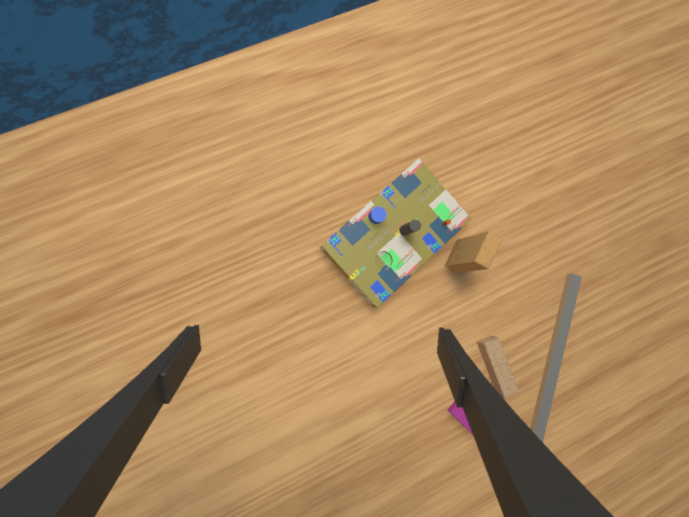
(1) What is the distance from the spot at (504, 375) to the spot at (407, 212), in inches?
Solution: 6.9 inches
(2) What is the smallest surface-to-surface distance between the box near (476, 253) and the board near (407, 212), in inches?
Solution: 0.3 inches
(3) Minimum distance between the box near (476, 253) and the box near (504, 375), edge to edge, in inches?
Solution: 2.7 inches
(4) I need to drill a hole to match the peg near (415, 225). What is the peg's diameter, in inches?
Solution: 0.4 inches
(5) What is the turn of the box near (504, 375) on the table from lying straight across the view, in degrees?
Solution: 69°
